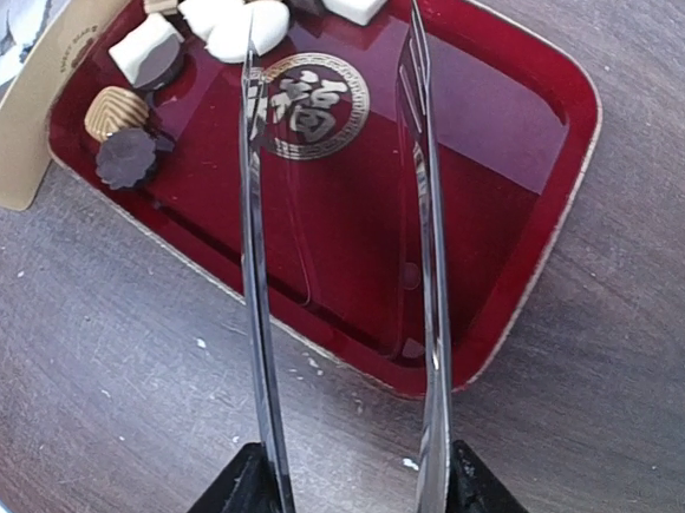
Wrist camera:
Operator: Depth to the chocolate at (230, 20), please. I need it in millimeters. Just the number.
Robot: 160
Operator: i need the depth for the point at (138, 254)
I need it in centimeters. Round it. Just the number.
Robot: 17
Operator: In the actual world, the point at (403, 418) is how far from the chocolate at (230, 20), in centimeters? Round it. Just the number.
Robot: 19
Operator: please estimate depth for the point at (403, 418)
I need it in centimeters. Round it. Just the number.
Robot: 16
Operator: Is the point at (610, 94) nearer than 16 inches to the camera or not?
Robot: yes
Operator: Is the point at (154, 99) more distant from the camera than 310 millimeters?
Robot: no
